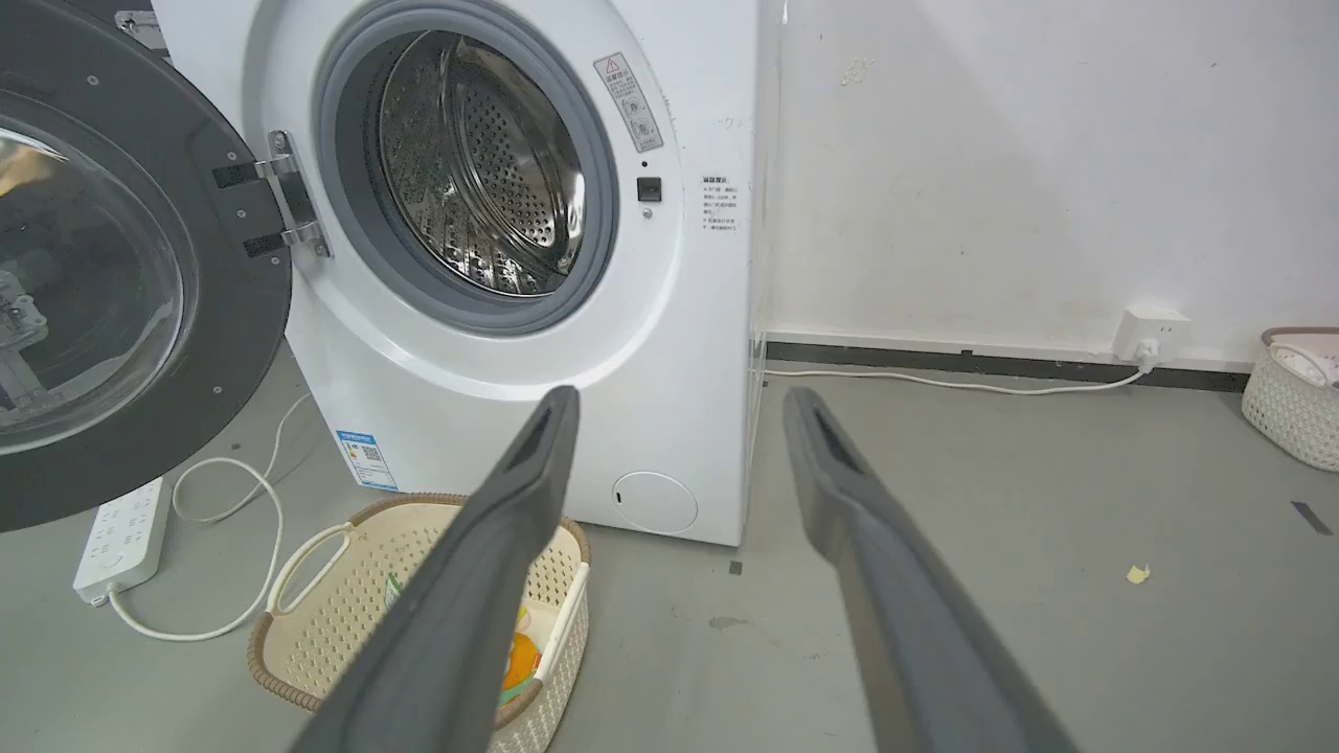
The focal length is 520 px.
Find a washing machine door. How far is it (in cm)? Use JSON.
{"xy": [116, 293], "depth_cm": 44.6}
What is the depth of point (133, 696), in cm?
56.1
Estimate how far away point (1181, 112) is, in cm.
73.7
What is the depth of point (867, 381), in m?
1.05
